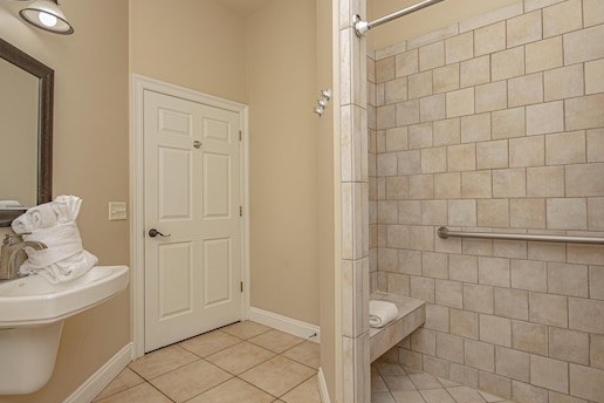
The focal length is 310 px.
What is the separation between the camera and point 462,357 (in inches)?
73.0

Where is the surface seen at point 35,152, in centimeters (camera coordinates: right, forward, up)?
(-128, 150, 23)

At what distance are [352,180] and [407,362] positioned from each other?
1503mm

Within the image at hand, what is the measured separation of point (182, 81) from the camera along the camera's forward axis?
2561 millimetres

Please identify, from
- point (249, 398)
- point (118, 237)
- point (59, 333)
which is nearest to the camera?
point (59, 333)

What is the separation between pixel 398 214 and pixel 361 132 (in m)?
0.98

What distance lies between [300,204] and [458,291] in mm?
1351

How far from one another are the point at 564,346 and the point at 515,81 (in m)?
1.44

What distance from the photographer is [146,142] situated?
93.1 inches

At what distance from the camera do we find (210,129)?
2.76 metres

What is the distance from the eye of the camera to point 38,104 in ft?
5.01

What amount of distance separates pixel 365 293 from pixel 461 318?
91 centimetres

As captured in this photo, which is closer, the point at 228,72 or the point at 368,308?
the point at 368,308

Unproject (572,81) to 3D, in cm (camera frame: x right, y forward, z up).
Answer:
(139, 152, 62)

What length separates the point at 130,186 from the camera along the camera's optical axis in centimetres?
227

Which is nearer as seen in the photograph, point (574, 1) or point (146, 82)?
point (574, 1)

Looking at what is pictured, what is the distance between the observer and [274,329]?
2773 mm

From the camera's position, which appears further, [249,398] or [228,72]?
[228,72]

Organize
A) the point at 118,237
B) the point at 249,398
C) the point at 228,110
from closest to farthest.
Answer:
the point at 249,398, the point at 118,237, the point at 228,110

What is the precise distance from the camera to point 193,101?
264 centimetres

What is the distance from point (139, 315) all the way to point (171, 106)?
64.5 inches

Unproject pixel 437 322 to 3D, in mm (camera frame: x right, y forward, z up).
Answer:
(881, 1957, -786)

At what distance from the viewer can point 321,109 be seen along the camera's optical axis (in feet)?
5.45
